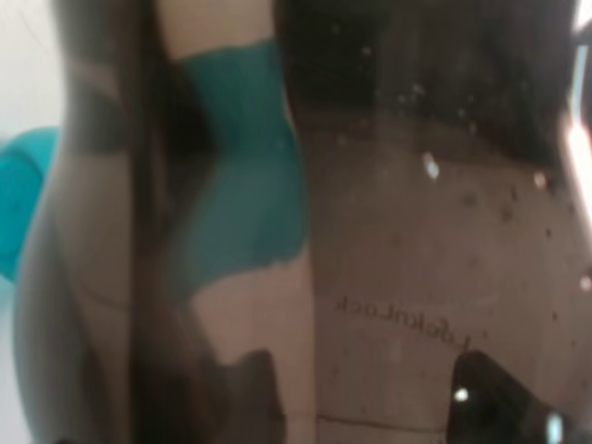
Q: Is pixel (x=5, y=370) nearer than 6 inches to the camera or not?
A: No
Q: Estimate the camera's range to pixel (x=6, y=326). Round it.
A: 10 inches
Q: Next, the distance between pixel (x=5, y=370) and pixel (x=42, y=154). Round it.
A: 4 inches
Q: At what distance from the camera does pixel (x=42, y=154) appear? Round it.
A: 9 inches
